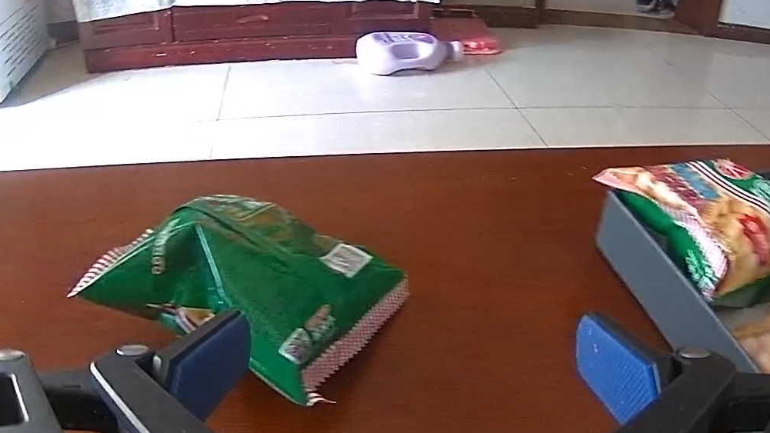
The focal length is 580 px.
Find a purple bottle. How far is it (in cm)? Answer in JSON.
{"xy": [408, 53], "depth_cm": 173.0}
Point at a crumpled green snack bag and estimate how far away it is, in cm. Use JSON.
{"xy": [247, 286], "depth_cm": 22.3}
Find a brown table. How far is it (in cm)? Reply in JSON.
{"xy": [478, 241], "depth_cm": 35.3}
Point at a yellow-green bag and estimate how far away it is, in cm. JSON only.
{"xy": [732, 232], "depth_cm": 25.4}
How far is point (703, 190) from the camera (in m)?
0.28
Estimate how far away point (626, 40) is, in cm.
230.7
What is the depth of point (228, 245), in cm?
23.4
